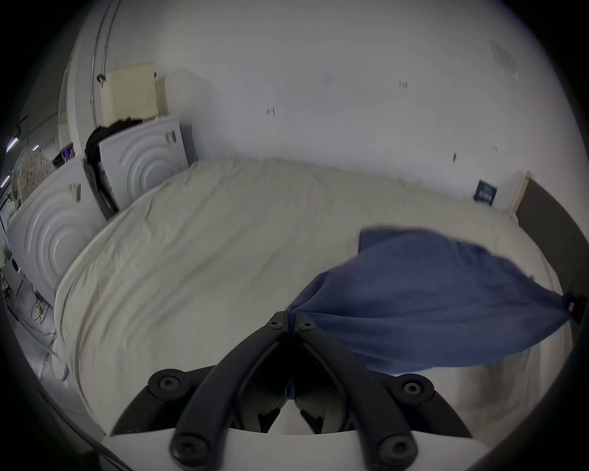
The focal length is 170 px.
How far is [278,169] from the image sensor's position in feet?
2.262

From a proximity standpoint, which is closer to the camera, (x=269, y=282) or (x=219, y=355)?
(x=219, y=355)

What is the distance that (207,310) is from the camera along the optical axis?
23.1 centimetres

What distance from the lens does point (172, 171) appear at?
0.874 m

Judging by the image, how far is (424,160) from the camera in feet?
2.154

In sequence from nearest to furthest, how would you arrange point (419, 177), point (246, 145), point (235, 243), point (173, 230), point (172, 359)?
point (172, 359) → point (235, 243) → point (173, 230) → point (419, 177) → point (246, 145)

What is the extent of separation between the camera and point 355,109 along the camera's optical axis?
0.636m

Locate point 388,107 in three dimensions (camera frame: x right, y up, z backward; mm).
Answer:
(423, 584, -576)

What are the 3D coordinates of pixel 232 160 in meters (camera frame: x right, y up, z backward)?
(-0.322, 0.392, -0.816)

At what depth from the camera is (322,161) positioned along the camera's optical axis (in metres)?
0.854

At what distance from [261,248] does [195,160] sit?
1184 millimetres

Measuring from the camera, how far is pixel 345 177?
2.114 feet

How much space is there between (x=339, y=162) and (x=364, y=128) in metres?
0.220

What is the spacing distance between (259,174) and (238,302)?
0.536 metres

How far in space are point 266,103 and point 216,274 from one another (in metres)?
0.884

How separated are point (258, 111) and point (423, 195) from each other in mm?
897

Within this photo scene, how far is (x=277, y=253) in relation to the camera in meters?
0.324

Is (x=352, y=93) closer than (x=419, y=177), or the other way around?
(x=352, y=93)

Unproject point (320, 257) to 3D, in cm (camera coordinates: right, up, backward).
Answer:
(4.6, -3.8, -31.4)

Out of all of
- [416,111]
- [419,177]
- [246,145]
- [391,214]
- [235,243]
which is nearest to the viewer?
[235,243]

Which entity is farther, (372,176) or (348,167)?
(348,167)

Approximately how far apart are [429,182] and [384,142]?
1.064ft

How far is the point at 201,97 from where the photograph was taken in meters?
0.771
